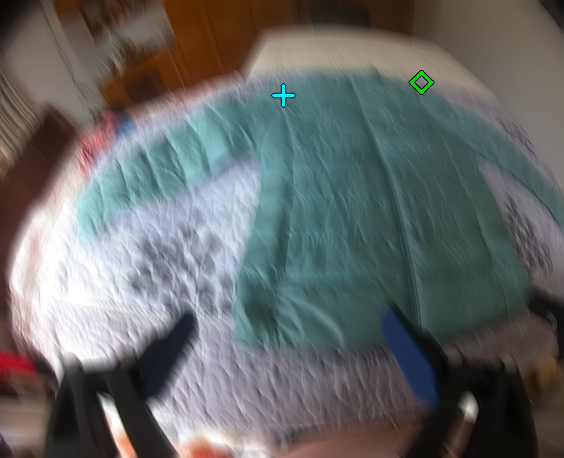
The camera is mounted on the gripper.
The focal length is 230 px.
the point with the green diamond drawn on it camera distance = 51.5 cm
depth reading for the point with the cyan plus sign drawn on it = 44.5 cm
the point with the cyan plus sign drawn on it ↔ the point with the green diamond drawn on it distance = 46.9 cm
